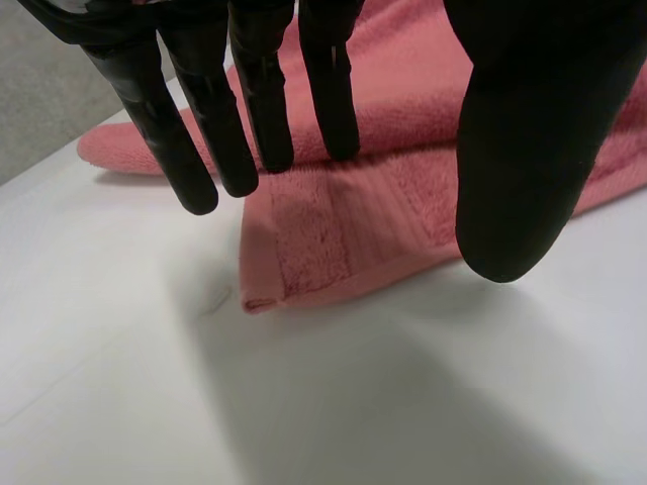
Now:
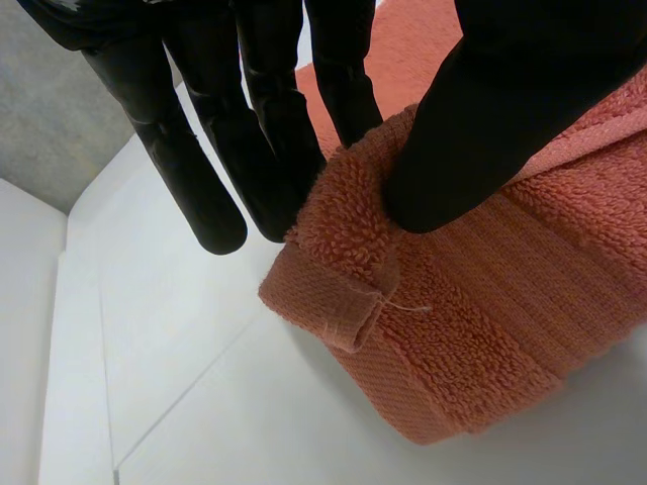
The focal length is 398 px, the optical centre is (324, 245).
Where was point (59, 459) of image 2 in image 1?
out of view
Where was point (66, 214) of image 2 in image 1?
out of view
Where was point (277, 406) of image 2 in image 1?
[78, 470]
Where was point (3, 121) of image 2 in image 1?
out of view
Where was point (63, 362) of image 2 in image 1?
out of view
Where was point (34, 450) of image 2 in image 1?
out of view
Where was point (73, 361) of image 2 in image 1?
out of view
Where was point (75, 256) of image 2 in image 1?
out of view
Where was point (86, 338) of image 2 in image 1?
out of view
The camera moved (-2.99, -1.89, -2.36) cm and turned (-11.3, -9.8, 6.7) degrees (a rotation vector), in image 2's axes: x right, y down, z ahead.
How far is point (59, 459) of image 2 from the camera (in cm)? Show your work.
In image 1: out of view, so can't triangulate
Estimated depth: about 26.5 cm
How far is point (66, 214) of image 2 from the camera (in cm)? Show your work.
In image 1: out of view, so can't triangulate
Estimated depth: about 65.3 cm
